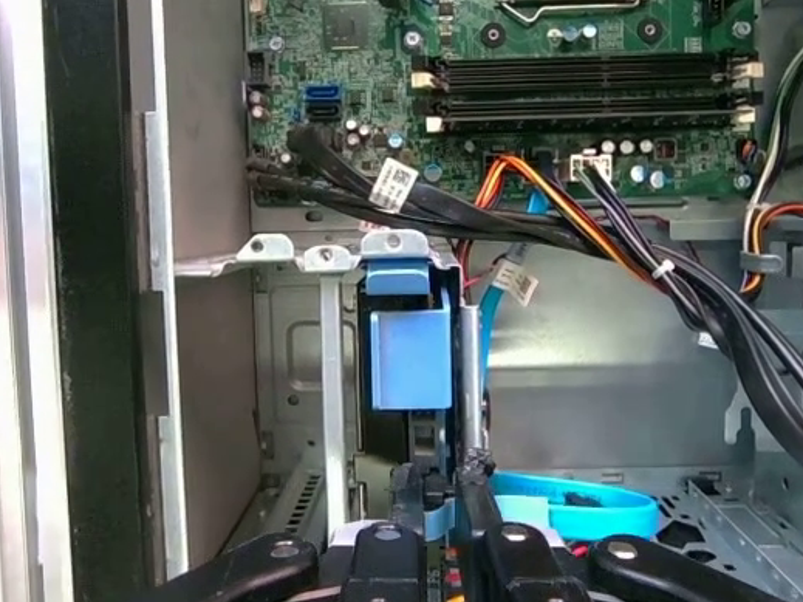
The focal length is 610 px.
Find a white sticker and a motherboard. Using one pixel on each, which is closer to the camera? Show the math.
White sticker: at (396, 178), depth ~ 22.7 cm
Motherboard: at (455, 20), depth ~ 29.5 cm
Comparison: 22.7 < 29.5
Closer: white sticker
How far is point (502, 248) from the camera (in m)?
0.267
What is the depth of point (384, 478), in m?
0.170
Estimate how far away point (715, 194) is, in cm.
29.6
